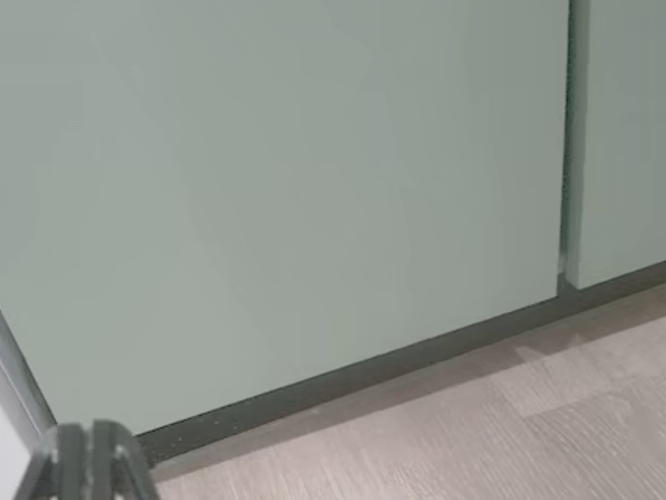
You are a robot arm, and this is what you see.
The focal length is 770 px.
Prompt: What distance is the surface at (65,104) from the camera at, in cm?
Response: 48.5 centimetres

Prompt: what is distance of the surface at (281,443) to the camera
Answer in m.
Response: 0.740 metres

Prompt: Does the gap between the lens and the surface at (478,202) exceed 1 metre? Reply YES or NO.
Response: NO

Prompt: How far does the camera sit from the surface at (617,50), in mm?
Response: 625 millimetres

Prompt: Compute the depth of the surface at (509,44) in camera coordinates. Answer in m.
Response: 0.589 metres

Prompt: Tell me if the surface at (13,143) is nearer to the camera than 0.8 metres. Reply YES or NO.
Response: YES

